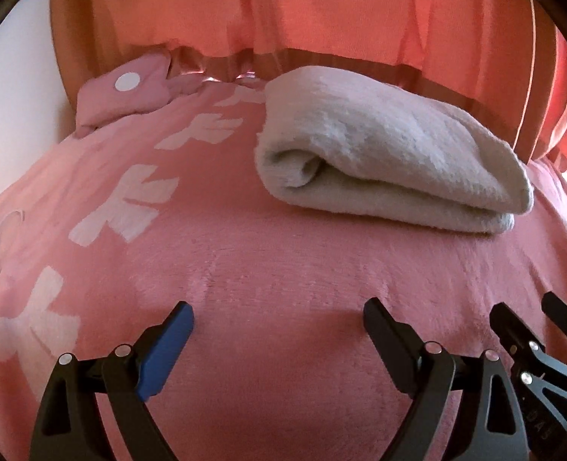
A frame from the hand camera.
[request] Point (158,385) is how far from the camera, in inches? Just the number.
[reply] 2.4
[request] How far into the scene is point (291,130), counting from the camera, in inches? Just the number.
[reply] 4.7
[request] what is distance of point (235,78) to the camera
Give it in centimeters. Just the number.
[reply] 42.6
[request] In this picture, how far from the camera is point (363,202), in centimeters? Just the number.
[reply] 14.5
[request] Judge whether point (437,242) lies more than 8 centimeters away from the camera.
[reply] Yes.
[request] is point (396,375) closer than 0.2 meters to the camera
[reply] Yes.
